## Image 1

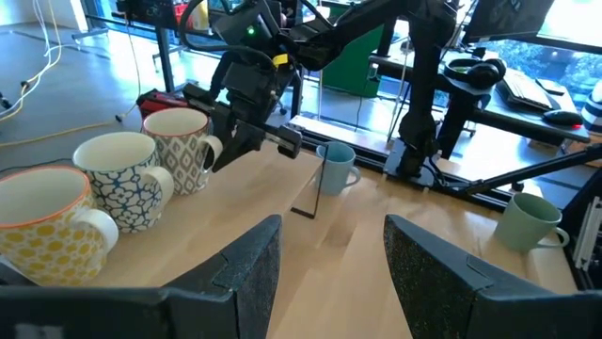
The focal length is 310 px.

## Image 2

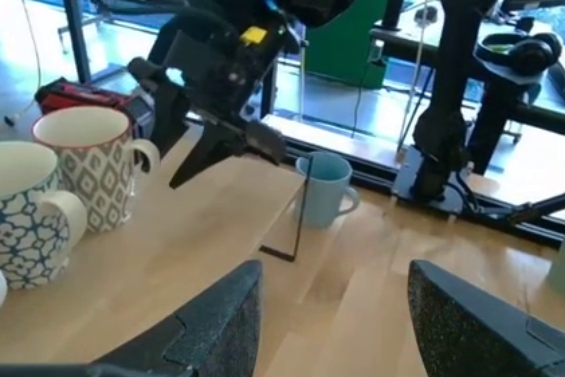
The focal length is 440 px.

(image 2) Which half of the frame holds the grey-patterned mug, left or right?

left

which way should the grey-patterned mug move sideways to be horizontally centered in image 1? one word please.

right

